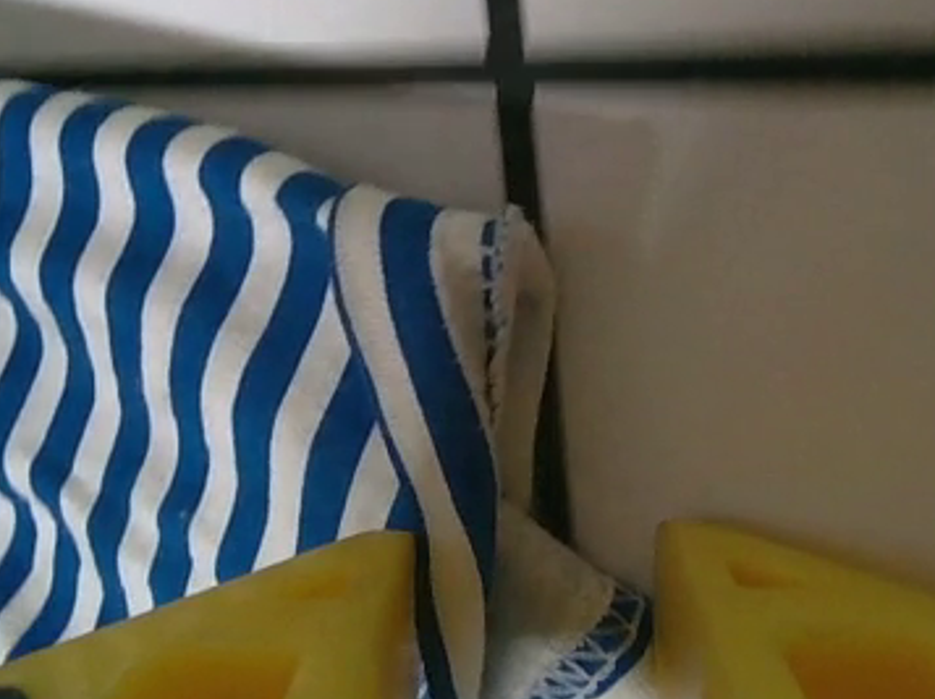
The up/down move of the end effector in its own frame that lines it up with the striped cloth at (69, 320) is 0.2 centimeters up.
Relative to the camera, the striped cloth at (69, 320) sits at a depth of 12.7 centimeters.
Aligning the TCP with the striped cloth at (69, 320) requires a shift to the left.
